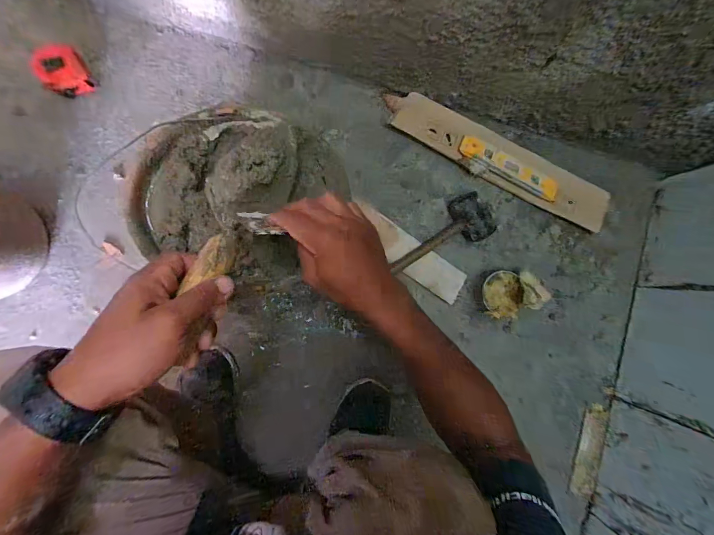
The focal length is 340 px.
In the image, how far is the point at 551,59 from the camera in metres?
0.51

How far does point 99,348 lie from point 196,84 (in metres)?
0.58

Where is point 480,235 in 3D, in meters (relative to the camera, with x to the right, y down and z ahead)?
(0.232, -0.060, 0.639)

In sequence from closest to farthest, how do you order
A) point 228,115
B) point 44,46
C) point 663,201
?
1. point 228,115
2. point 44,46
3. point 663,201

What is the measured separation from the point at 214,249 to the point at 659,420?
0.79 metres

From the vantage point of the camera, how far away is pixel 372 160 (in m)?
0.68

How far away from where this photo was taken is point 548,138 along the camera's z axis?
0.69 m

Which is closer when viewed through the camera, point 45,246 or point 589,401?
point 45,246

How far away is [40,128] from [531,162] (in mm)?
906

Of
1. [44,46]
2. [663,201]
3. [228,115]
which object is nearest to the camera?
[228,115]

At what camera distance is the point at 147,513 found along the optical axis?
33.7cm

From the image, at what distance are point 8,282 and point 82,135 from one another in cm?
27.4

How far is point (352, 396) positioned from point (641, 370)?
0.64m

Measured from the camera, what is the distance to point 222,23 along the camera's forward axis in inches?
23.46

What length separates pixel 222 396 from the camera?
0.60m

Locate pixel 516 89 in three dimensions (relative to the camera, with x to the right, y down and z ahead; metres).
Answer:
(0.279, -0.310, 0.591)

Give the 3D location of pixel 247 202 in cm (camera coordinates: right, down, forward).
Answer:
(-12.4, -7.3, 38.4)

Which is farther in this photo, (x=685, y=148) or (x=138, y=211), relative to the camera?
(x=685, y=148)

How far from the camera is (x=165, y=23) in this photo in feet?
2.05

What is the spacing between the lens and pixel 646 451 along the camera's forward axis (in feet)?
2.04

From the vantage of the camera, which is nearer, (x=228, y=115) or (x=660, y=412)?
(x=228, y=115)

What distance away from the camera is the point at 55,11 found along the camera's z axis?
1.917 ft

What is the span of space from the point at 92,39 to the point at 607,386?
1184mm
